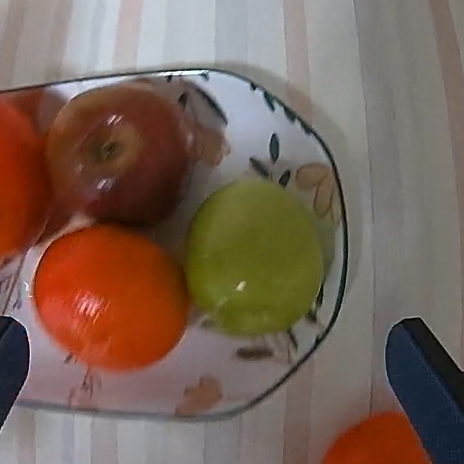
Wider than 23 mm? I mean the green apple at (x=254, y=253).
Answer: Yes.
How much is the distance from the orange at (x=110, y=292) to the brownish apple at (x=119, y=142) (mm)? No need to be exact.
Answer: 56 mm.
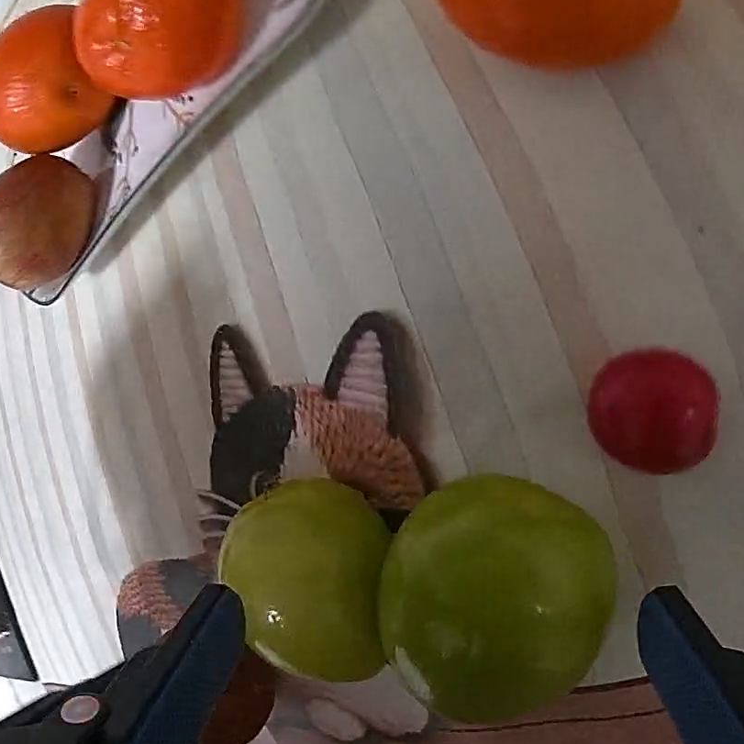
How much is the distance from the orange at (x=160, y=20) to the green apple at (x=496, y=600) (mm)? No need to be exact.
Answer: 197 mm.
